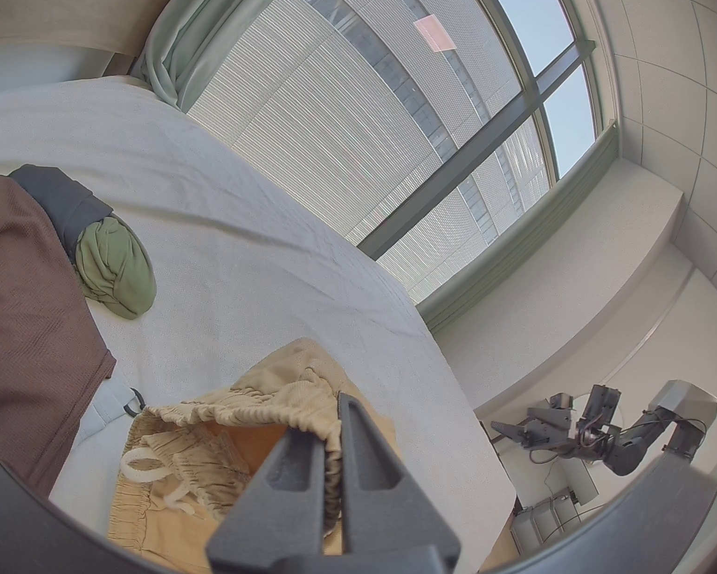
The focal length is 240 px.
### between the point at (172, 228) and the point at (383, 245) which is further from camera
The point at (383, 245)

### What is the depth value of the point at (424, 352)? Round it.
105 centimeters

### How far does the camera sit from the point at (319, 231)? Round it.
105 centimeters

### What's the as-the-crow-flies distance from the point at (319, 231) to the point at (475, 73)? Round it.
138 centimeters

### What is the direct line distance between the point at (282, 324) and the point at (383, 245)? Round it.
121 centimeters

### Can you tell how far the point at (475, 73) is from the camera? Round it.
108 centimeters

